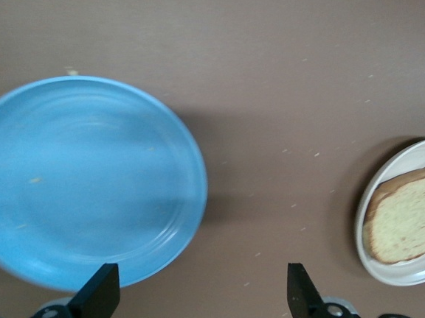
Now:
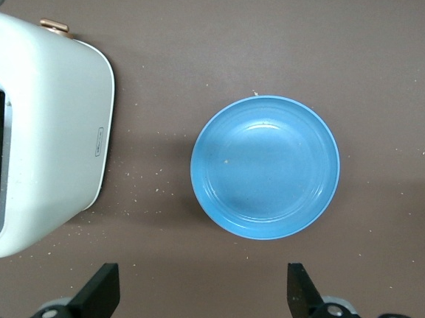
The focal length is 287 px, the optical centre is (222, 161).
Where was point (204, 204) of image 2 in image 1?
[0, 249]
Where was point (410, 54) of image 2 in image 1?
[297, 23]
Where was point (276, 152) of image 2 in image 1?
[116, 161]
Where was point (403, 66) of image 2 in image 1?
[288, 39]
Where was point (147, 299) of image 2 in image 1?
out of view
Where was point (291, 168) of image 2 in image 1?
[143, 184]
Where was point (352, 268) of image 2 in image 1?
[238, 300]
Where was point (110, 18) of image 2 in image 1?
out of view
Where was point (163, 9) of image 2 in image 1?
out of view
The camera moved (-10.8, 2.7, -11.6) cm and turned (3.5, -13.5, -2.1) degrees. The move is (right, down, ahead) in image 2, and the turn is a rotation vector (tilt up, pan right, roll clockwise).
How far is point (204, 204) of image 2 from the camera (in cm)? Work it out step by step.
Match in image 1: (0, 249)
Lens distortion: small
With the camera's turn undone = (0, 249) rotated by (-3.5, 13.5, 2.1) degrees = (87, 249)
Parallax in x = 87 - 204 = -117 px
Pixels from centre = 87 - 222 = -135 px
Depth = (focal length × move right - pixels from centre × move ahead) / parallax = (287 × (-10.8) - (-135) × (-11.6)) / (-117) = (-3099.6 - 1566) / (-117) = -4665.6 / (-117) = 39.9 cm
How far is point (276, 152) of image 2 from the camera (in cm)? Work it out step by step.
Match in image 1: (116, 161)
Lens distortion: small
With the camera's turn undone = (116, 161) rotated by (-3.5, 13.5, 2.1) degrees = (188, 176)
Parallax in x = 188 - 276 = -88 px
Pixels from centre = 188 - 222 = -34 px
Depth = (focal length × move right - pixels from centre × move ahead) / parallax = (287 × (-10.8) - (-34) × (-11.6)) / (-88) = (-3099.6 - 394.4) / (-88) = -3494 / (-88) = 39.7 cm
